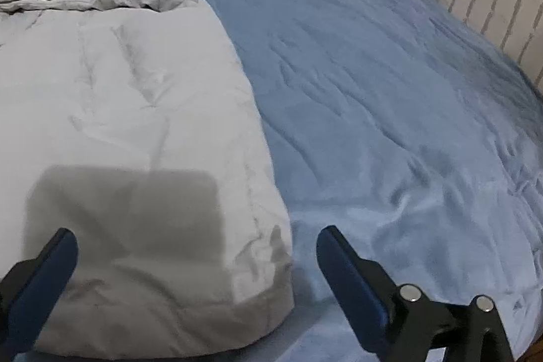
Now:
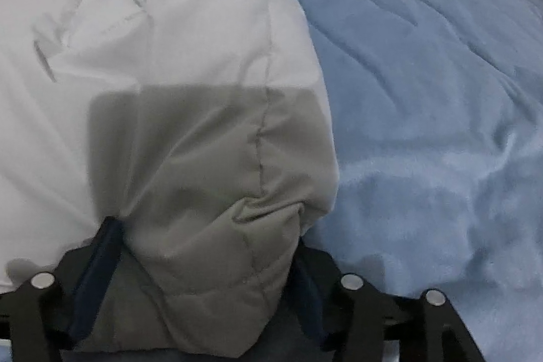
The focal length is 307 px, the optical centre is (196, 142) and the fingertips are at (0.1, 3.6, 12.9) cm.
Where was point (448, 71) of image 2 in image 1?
[360, 152]
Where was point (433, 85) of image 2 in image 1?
[347, 163]
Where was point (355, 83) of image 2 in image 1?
[288, 161]
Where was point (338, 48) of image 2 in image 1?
[277, 133]
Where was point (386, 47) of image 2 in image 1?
[314, 134]
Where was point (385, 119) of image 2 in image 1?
[307, 186]
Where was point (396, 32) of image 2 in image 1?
[323, 122]
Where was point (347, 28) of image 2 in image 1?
[285, 116]
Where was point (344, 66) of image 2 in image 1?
[280, 147]
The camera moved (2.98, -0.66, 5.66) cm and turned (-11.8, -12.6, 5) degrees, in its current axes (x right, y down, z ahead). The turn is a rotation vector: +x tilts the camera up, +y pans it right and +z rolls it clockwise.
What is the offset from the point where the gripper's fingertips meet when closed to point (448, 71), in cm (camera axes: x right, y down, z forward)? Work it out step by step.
Same point in image 1: (360, 152)
Lens distortion: too large to triangulate
Depth ≈ 14.2 cm
Right of the camera ≈ 16.0 cm
Down from the camera ≈ -4.5 cm
Offset = (right, down, depth) − fingertips = (16.0, -4.5, 14.2) − (0.1, 3.6, 12.9) = (15.9, -8.1, 1.3) cm
If I closed now, would that point be between the fingertips? no
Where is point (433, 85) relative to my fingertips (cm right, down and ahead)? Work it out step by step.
Same point in image 1: (347, 163)
Lens distortion: too large to triangulate
Depth ≈ 13.9 cm
Right of the camera ≈ 14.0 cm
Down from the camera ≈ -3.4 cm
Offset = (right, down, depth) − fingertips = (14.0, -3.4, 13.9) − (0.1, 3.6, 12.9) = (13.9, -7.0, 1.0) cm
If I closed now, would that point be between the fingertips? no
